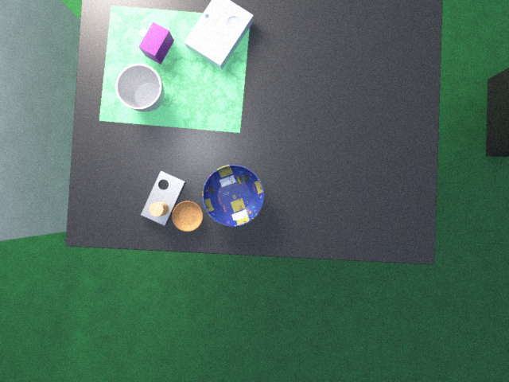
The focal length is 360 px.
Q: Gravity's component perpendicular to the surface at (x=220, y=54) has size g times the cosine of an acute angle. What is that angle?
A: 1°
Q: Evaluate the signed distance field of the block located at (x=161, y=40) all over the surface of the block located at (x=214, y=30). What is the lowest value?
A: 0.044 m
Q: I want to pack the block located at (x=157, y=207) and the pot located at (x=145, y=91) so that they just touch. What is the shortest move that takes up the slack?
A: 0.176 m
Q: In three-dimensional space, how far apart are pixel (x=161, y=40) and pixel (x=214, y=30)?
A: 0.157 m
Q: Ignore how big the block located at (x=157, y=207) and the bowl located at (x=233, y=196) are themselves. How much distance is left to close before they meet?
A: 0.068 m
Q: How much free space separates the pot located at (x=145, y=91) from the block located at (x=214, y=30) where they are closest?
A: 0.130 m
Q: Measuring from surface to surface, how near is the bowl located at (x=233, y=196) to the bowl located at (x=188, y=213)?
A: 0.024 m
